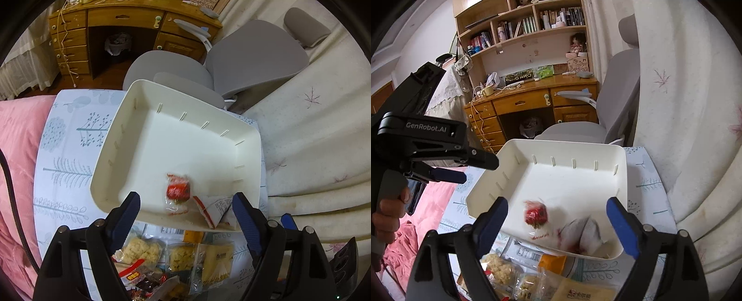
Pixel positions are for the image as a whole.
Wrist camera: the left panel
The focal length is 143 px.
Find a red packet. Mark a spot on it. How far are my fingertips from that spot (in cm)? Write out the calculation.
Where the fingertips would meet: pixel (184, 194), depth ≈ 13.1 cm
Red packet: pixel (177, 192), depth ≈ 25.9 cm
Ahead = object depth - fingertip depth = 25.9 - 13.1 = 12.8 cm
Right of the fingertips ≈ -1.3 cm
Down from the fingertips ≈ 3.1 cm
Total distance = sqrt(ahead^2 + right^2 + down^2) = sqrt(12.8^2 + (-1.3)^2 + 3.1^2) = 13.2 cm
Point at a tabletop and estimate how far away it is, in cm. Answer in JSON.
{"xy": [69, 144], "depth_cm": 23.8}
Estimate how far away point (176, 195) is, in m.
0.259
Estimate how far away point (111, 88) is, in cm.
95.9
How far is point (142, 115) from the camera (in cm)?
31.3
